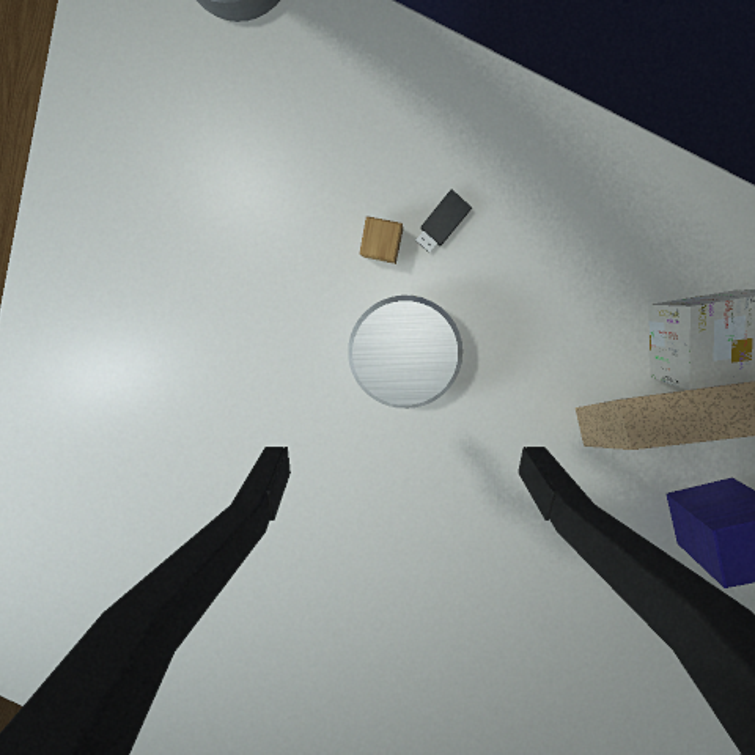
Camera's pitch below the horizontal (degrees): 76°
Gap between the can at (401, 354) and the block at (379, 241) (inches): 1 inch
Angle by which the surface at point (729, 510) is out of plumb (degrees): 0°
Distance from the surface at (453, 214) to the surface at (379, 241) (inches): 2 inches
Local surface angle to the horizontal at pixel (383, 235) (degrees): 0°
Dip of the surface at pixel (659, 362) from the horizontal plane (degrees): 90°
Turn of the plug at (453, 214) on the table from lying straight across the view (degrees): 50°
